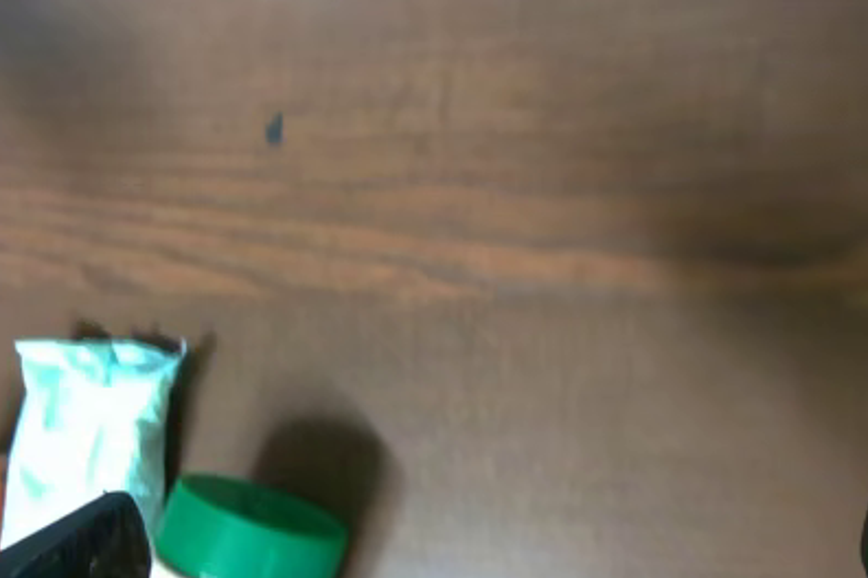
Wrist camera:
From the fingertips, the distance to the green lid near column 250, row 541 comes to 16.7 cm.
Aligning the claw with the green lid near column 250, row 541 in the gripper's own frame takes 8.0 cm left and 10.2 cm down.
